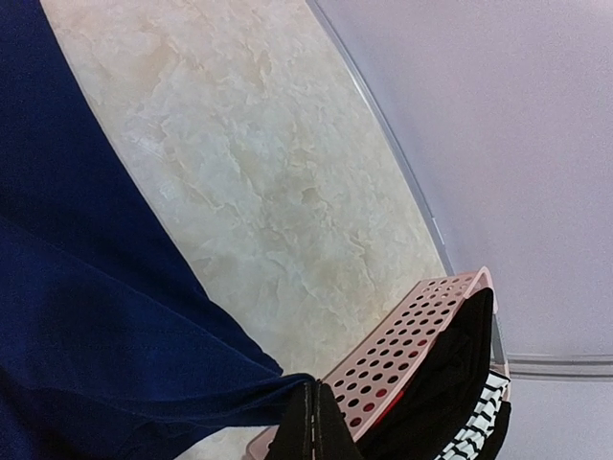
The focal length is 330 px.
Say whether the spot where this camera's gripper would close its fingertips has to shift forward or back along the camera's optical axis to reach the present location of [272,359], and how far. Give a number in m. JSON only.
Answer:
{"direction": "forward", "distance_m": 0.139}

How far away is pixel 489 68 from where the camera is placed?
0.28m

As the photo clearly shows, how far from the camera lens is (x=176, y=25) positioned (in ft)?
0.74

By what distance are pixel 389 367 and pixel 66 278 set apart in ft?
0.76

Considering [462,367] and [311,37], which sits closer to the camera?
[462,367]

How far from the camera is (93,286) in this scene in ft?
0.52

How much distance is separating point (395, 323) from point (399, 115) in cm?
24.6

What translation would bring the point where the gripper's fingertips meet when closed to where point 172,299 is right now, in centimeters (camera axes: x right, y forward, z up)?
(-8.7, 10.0, 0.8)

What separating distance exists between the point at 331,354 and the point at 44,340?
0.738 ft

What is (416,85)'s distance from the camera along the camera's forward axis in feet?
1.12

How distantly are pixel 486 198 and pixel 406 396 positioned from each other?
0.881ft

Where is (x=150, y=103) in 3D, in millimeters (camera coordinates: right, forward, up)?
(-115, 208, 92)

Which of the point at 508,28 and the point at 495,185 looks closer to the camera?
the point at 508,28

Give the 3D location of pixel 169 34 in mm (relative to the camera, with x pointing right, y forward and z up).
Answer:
(-115, 220, 160)

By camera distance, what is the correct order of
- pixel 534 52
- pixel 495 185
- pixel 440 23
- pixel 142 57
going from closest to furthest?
pixel 142 57 → pixel 534 52 → pixel 440 23 → pixel 495 185

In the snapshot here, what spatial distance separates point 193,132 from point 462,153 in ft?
0.97

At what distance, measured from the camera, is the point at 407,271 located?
0.36 metres

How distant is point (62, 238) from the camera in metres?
0.16

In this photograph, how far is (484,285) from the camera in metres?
0.30

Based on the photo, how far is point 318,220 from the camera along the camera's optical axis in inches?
11.32

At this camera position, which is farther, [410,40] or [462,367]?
[410,40]

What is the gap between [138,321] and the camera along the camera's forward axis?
0.497ft

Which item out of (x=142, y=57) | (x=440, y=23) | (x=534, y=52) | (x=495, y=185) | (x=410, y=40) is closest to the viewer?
(x=142, y=57)

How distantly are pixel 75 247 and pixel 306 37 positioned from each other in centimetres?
30.3

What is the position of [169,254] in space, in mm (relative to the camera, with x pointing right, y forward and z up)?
(-90, 198, -16)

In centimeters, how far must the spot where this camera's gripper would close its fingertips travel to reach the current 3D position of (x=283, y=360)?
16.2

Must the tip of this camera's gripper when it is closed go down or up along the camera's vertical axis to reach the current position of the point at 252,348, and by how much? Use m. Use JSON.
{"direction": "down", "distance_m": 0.032}
